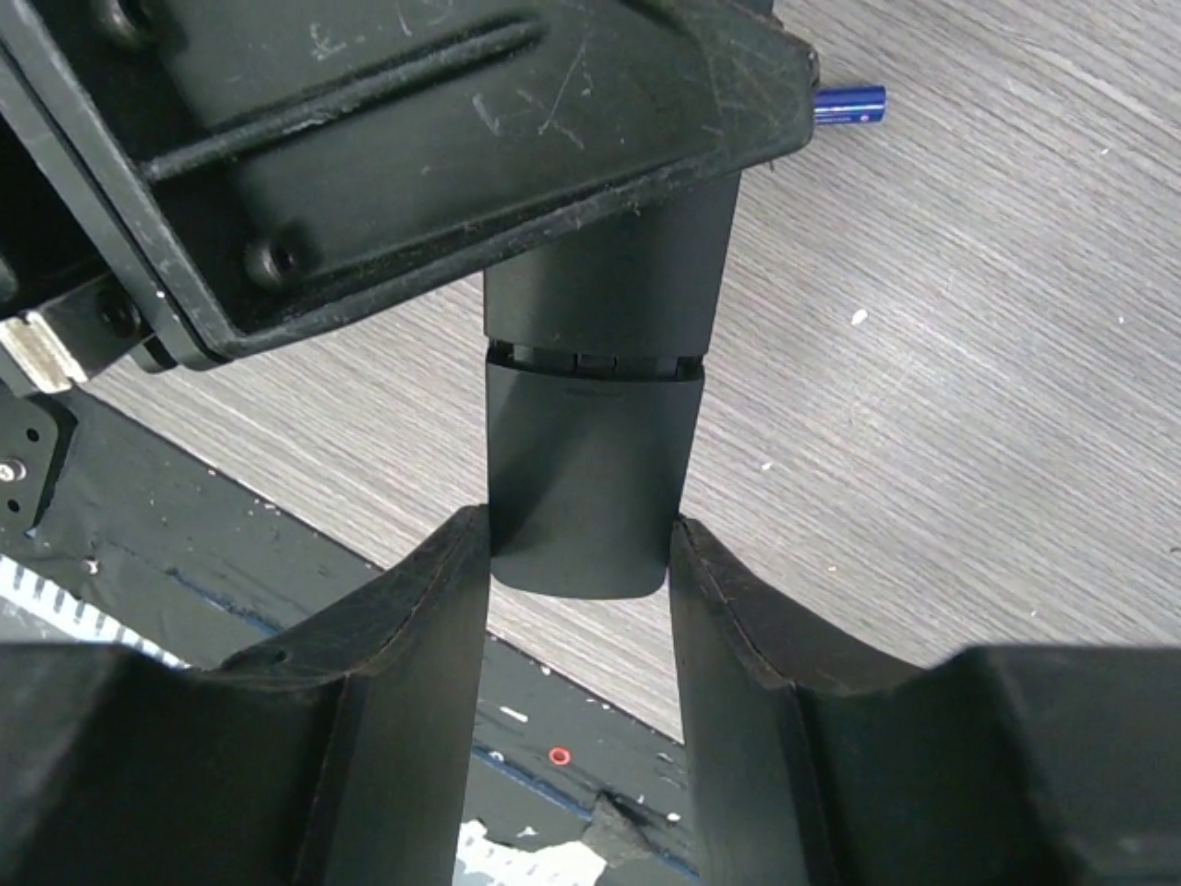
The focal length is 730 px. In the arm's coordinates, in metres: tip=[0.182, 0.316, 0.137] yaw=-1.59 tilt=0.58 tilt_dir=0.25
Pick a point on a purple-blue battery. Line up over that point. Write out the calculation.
Purple-blue battery: at (842, 102)
Going straight down, the gripper lands at: (579, 529)
Gap right in the picture: about 0.058 m
Gap up in the picture: about 0.093 m
Picture right, in the arm's axes = (cos(yaw), sin(yaw)) = (cos(-1.59), sin(-1.59)) = (-0.019, -1.000)
Picture up, in the arm's axes = (-sin(yaw), cos(yaw)) = (1.000, -0.019)
Move = gap right * picture right + gap up * picture up = 0.058 * (-0.019, -1.000) + 0.093 * (1.000, -0.019) = (0.092, -0.060) m
Target = tip + move = (0.182, 0.316) + (0.092, -0.060) = (0.274, 0.256) m
Length of the move = sqrt(0.092^2 + (-0.060)^2) = 0.110 m
Lined up before moving (within 0.02 m)? 0.110 >= 0.02, so no
